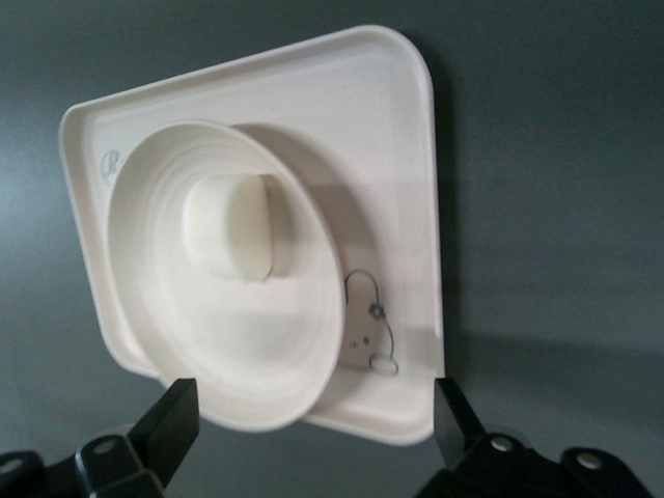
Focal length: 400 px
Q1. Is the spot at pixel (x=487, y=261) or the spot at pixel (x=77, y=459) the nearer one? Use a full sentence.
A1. Looking at the spot at pixel (x=487, y=261) and the spot at pixel (x=77, y=459), the camera sits closer to the spot at pixel (x=77, y=459).

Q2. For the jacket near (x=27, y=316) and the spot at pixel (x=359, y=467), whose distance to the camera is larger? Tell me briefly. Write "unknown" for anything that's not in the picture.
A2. unknown

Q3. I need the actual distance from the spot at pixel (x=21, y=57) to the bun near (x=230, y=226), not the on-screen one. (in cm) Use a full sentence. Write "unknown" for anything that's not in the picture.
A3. Going straight from the spot at pixel (x=21, y=57) to the bun near (x=230, y=226) covers 28.7 cm.

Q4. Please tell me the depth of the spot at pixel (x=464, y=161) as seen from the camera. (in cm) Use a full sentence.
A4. From the lens, the spot at pixel (x=464, y=161) is about 18.8 cm away.

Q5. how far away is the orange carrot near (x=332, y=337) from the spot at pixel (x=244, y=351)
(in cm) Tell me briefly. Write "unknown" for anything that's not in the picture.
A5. unknown

